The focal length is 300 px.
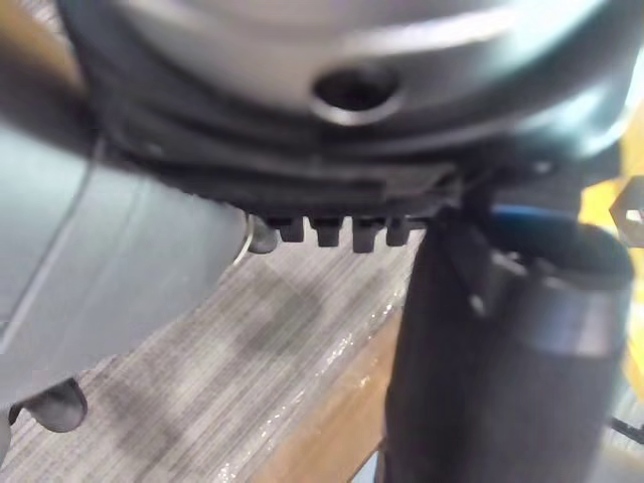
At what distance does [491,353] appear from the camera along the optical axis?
45 mm

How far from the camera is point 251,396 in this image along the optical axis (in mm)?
647

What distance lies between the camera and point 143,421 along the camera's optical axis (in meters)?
0.574

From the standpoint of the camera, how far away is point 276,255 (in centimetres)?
60.0

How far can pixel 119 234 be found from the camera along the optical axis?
77 mm

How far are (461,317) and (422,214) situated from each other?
1.66 inches

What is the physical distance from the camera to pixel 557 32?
0.125 ft

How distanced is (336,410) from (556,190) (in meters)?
0.607

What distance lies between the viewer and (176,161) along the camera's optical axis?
2.25 inches

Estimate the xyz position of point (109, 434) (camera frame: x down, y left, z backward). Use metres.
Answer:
(0.332, 0.425, -0.557)

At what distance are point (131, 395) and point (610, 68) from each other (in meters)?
0.724

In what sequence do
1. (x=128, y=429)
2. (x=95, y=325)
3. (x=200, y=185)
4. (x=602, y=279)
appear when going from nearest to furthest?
1. (x=602, y=279)
2. (x=200, y=185)
3. (x=95, y=325)
4. (x=128, y=429)

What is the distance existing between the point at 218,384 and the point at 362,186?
66.3cm

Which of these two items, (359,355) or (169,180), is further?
(359,355)

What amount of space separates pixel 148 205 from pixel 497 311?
0.278ft

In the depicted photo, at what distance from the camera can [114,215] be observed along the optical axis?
73mm

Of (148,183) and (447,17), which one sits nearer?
(447,17)

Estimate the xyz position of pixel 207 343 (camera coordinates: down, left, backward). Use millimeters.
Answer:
(170, 251, -588)

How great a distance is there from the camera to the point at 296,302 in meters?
0.638

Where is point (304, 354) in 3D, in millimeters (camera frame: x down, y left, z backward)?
(220, 71, -674)

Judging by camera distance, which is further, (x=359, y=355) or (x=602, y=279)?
(x=359, y=355)

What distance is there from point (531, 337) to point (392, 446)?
1.62 inches

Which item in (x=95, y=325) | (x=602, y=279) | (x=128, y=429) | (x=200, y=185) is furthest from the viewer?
(x=128, y=429)
